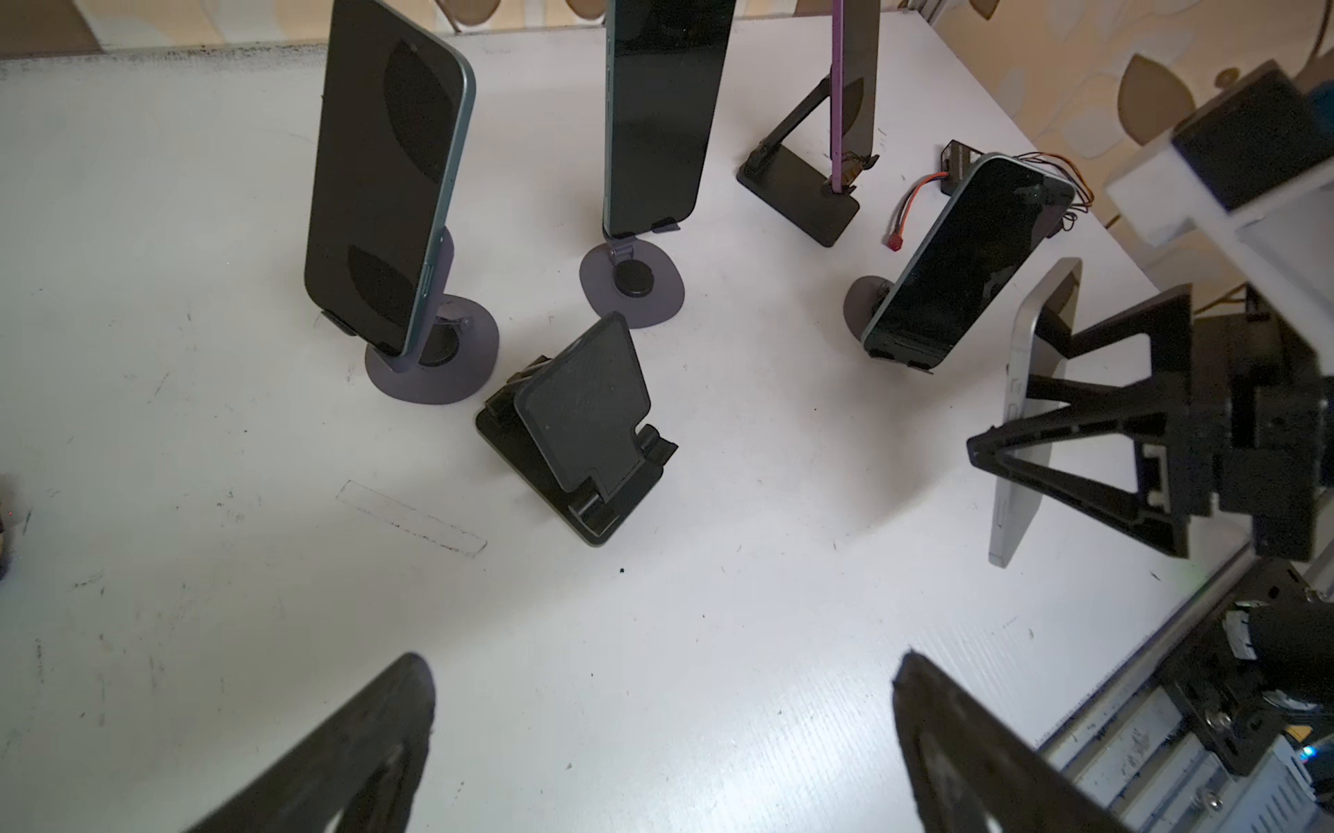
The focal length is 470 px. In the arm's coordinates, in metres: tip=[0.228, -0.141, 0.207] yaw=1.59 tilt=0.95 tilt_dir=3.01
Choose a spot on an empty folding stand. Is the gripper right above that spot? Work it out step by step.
Empty folding stand: pixel (581, 425)
Where the gripper would land: (586, 674)
Offset right in the image: about -0.017 m
Offset up in the image: about 0.104 m
Image right, in the arm's axes = (cos(yaw), sin(yaw)) = (cos(1.59), sin(1.59)) = (-0.019, 1.000)
Image up, in the arm's axes = (-sin(yaw), cos(yaw)) = (-1.000, -0.019)
Move = offset right * image right + offset up * image up = -0.017 * (-0.019, 1.000) + 0.104 * (-1.000, -0.019) = (-0.104, -0.019) m
Target = tip + move = (0.228, -0.141) + (-0.104, -0.019) = (0.124, -0.160) m
Distance to move = sqrt((-0.104)^2 + (-0.019)^2) = 0.106 m
Lined up (within 0.02 m)? 0.106 >= 0.02, so no
